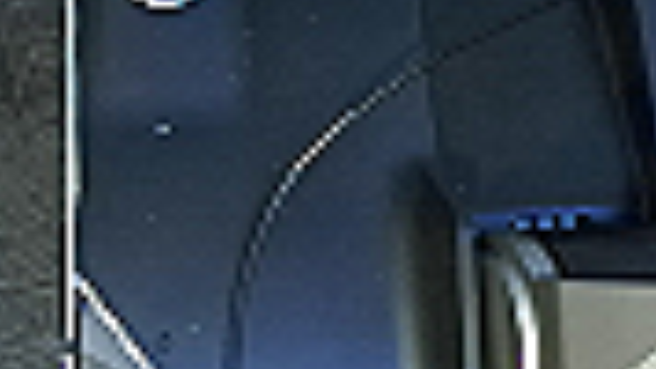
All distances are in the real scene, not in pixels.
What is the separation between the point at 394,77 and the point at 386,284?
14.5 centimetres

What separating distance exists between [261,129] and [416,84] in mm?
113

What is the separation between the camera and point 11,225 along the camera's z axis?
0.671 metres

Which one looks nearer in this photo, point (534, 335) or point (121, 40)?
point (534, 335)

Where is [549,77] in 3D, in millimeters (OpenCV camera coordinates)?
(182, -88, 526)

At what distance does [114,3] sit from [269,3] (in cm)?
9.4

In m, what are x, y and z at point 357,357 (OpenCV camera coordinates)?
(0.019, 0.108, 0.408)

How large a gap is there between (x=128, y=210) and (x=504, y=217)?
0.840ft

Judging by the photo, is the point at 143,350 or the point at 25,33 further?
the point at 25,33

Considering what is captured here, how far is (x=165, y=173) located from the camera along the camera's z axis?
1.372 ft

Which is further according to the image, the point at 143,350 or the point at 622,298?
the point at 143,350

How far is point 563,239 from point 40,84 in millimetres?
531

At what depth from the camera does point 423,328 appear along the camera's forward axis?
0.407 metres

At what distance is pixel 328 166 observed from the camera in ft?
1.435

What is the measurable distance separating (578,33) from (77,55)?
1.261 ft

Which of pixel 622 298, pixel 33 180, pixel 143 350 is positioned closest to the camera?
pixel 622 298

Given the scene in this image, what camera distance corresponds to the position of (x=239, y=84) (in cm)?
43.9

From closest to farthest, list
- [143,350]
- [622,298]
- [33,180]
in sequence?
[622,298] → [143,350] → [33,180]

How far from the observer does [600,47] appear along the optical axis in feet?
1.779

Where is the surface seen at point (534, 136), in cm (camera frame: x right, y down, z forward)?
(16.3, -3.8, 50.6)

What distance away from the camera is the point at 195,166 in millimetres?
422

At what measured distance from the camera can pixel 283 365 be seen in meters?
0.403

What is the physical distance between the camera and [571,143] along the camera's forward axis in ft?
1.679
